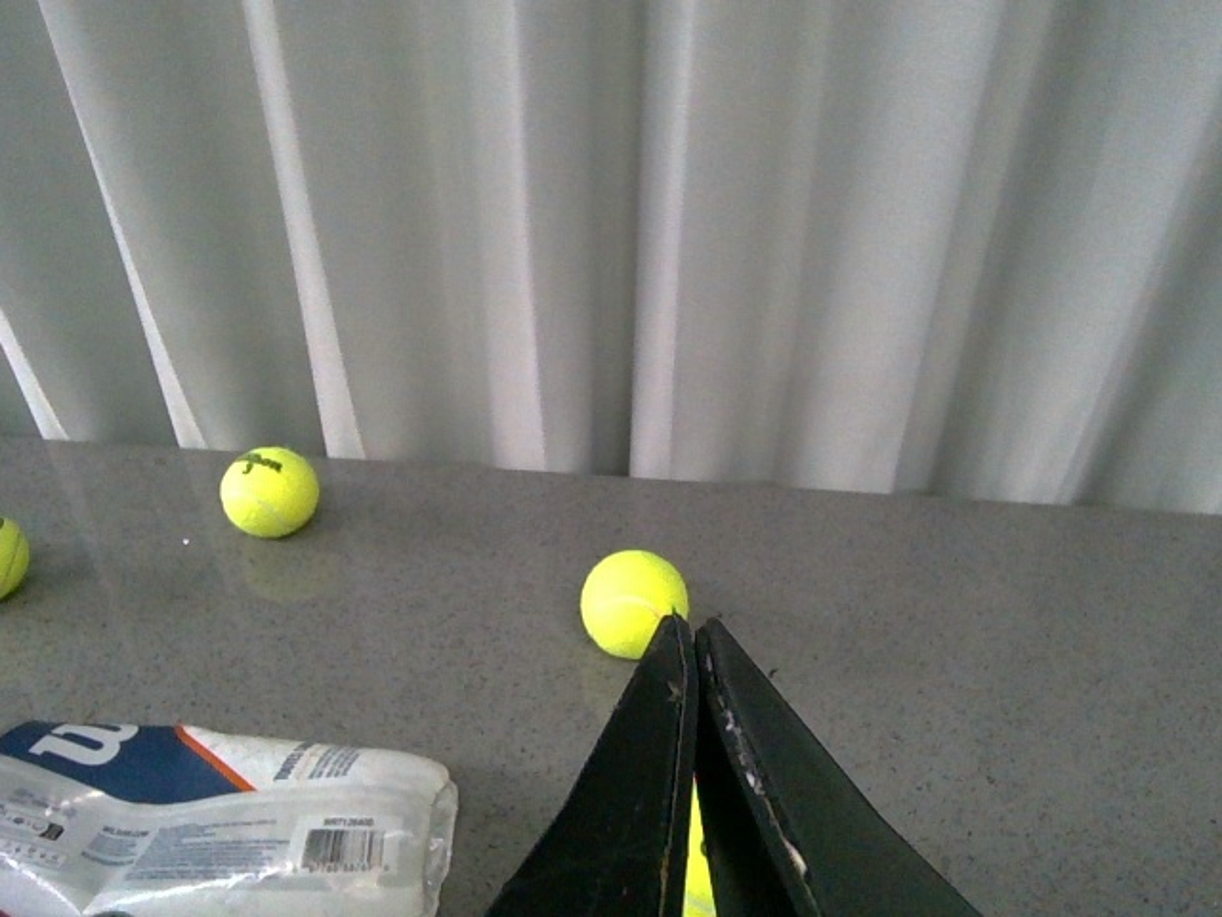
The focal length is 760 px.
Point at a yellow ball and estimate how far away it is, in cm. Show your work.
Location: (270, 486)
Endpoints: (269, 447), (269, 537)
Span in pixels = 537 - 447 = 90 px
True span ≈ 6.7 cm
Depth = focal length × true span / span in pixels = 760 × 6.7 / 90 = 56.6 cm
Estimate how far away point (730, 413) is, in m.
0.66
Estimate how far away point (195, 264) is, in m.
0.61
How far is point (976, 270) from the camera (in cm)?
59.0
